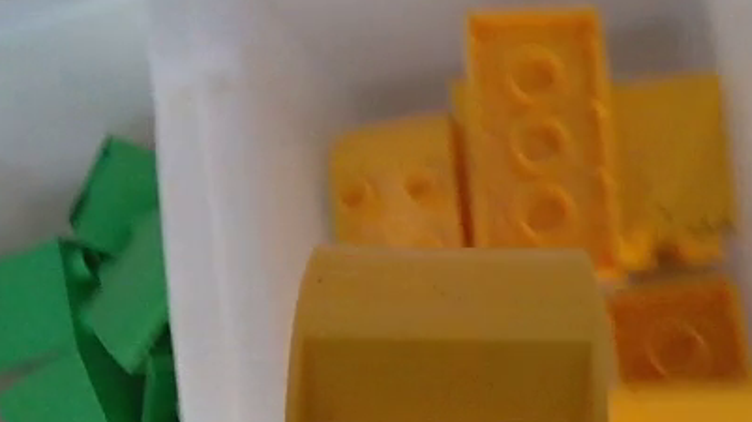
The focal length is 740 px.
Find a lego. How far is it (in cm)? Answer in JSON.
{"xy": [394, 169], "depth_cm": 17.8}
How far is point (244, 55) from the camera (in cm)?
15.0
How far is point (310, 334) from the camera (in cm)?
6.9
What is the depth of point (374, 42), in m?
0.186
